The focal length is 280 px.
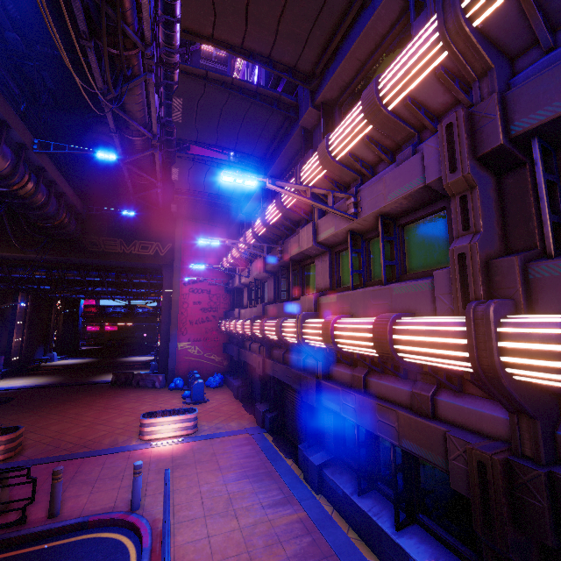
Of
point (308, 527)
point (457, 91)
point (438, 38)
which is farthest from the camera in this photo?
point (308, 527)

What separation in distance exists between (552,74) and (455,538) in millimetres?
7081

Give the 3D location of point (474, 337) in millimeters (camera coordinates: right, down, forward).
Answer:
(2360, 698, 3410)

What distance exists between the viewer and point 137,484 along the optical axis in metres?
7.05

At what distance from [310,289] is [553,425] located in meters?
7.46

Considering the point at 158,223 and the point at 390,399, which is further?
the point at 158,223

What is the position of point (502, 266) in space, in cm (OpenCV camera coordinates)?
(284, -17, 359)

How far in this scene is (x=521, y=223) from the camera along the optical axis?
12.8 ft

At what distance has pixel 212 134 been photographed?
39.9 ft

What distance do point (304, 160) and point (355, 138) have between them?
3298 millimetres

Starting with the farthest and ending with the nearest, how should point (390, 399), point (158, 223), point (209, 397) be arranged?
point (158, 223)
point (209, 397)
point (390, 399)

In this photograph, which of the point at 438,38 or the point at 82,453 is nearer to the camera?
the point at 438,38

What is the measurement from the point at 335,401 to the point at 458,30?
7481mm

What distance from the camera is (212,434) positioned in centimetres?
1163

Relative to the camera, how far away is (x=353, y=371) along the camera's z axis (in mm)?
7141

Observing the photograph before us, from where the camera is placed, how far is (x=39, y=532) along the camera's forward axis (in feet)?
20.7

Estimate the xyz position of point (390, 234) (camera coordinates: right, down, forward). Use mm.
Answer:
(2483, -1039, 6332)

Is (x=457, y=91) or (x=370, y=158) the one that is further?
(x=370, y=158)

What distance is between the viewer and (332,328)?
646 cm

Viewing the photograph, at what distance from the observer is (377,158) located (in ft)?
21.9

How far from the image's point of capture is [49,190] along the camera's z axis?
658 inches

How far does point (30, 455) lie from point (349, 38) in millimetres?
16670

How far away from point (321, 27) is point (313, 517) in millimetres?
12584
